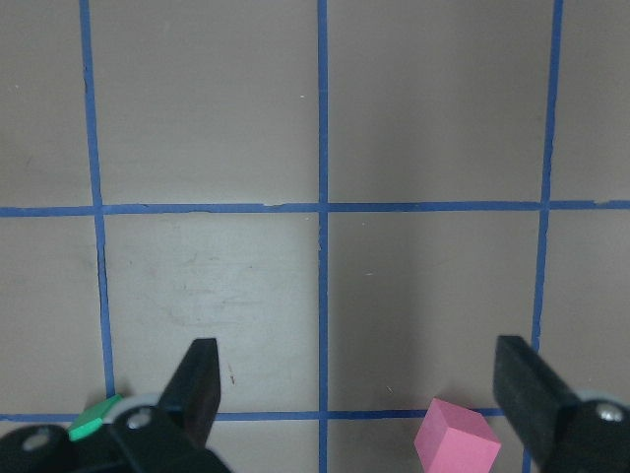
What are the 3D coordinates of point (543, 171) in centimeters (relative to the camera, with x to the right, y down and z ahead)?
(23.6, -6.7, 49.1)

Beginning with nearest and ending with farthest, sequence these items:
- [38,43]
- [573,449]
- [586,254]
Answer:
[573,449], [38,43], [586,254]

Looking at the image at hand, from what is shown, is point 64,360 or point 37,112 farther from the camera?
point 64,360

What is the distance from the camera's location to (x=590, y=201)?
1.630 ft

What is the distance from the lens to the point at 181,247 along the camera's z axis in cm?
49.4

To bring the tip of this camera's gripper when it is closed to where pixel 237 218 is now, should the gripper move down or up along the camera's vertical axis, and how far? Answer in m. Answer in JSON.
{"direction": "up", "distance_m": 0.056}

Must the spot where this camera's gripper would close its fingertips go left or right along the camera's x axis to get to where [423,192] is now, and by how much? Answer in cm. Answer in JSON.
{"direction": "right", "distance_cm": 9.6}

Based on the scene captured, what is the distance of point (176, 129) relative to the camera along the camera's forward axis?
1.562ft

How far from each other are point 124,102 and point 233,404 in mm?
346

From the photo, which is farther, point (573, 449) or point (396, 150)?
point (396, 150)

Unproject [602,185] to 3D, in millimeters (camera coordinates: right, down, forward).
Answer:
(302, -53, 495)

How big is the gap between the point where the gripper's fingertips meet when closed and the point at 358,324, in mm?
358

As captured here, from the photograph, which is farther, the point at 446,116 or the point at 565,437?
the point at 446,116

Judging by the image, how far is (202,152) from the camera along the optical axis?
18.89 inches

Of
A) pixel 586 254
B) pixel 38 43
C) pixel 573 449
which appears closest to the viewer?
pixel 573 449

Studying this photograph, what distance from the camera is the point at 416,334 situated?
514 millimetres

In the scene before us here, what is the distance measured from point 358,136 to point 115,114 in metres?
0.251

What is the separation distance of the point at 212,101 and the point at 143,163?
9.7 cm

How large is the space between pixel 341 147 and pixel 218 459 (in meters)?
0.425

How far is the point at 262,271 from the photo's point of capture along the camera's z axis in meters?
0.499

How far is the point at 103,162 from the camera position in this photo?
479 mm

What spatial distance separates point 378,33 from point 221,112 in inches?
7.03

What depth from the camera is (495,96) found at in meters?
0.479

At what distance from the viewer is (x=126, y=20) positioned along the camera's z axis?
460 mm

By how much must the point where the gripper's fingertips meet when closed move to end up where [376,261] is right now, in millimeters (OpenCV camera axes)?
(47, -10, 342)

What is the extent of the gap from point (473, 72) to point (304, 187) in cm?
21.1

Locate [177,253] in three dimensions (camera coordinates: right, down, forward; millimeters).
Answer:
(-156, 20, 495)
